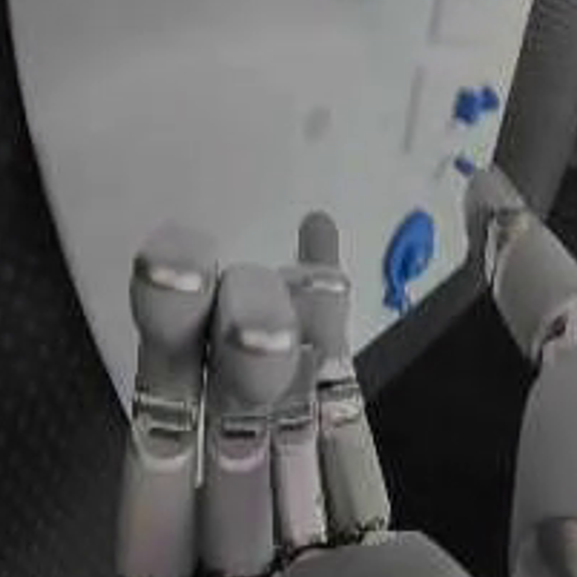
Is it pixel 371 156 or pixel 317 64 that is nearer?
pixel 317 64

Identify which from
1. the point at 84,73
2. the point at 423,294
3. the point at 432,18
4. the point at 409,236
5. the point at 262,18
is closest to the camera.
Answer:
the point at 84,73

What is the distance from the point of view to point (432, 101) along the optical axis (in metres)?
0.26

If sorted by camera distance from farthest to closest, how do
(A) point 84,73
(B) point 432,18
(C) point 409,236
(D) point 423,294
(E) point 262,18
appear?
(D) point 423,294
(C) point 409,236
(B) point 432,18
(E) point 262,18
(A) point 84,73

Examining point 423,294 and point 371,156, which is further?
point 423,294

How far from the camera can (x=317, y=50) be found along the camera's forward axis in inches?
7.30

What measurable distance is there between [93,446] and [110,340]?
2.95 inches

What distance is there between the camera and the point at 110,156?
148 mm

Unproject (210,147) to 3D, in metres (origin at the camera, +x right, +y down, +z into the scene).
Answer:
(-0.037, -0.051, 0.175)

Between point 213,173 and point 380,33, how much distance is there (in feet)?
0.38

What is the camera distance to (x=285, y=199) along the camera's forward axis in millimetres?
219

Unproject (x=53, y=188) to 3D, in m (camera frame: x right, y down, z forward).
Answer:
(-0.092, -0.031, 0.138)

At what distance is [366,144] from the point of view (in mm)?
241

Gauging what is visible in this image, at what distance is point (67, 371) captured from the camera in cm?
18.7

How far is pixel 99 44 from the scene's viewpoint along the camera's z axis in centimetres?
12.7

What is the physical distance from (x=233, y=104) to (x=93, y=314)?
97 millimetres

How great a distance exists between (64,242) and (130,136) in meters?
0.04

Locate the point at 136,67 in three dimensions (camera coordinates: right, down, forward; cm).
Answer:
(-6.1, -6.7, 13.9)

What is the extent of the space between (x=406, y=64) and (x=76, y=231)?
20.3cm

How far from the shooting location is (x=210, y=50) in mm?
154

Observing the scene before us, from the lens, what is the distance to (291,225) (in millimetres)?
231

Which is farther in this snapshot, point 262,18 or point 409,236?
point 409,236

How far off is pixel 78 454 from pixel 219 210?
14.3 cm
